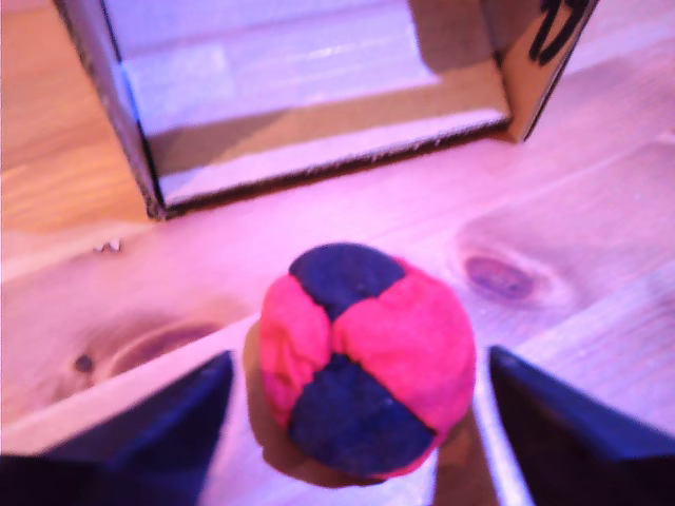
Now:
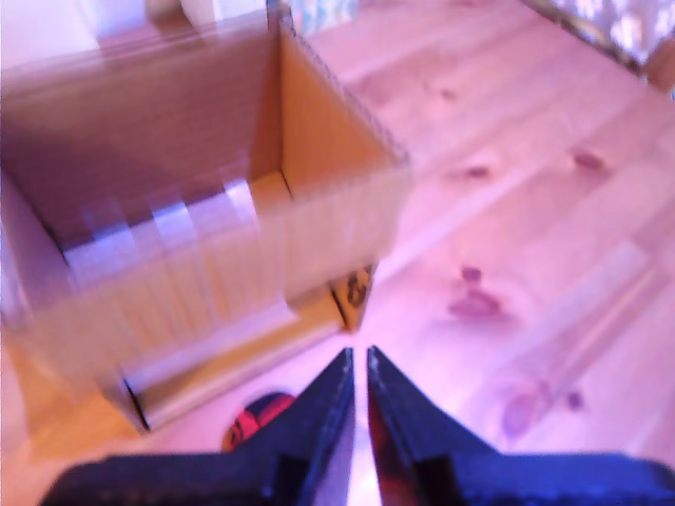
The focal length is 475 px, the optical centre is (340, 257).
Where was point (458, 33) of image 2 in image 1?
out of view
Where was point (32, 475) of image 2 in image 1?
out of view
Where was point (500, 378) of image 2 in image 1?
out of view
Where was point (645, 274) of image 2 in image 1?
out of view
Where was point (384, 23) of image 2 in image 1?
out of view
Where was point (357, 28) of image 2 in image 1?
out of view
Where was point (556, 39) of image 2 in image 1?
out of view
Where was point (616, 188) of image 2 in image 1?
out of view
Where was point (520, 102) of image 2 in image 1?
out of view
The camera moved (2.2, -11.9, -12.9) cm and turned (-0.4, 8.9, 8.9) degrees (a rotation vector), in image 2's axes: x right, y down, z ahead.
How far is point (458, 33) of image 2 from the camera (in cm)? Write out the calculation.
In image 1: out of view, so can't triangulate
Estimated depth ≈ 53.8 cm
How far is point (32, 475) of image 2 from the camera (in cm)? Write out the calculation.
In image 1: out of view, so can't triangulate
Estimated depth ≈ 27.5 cm
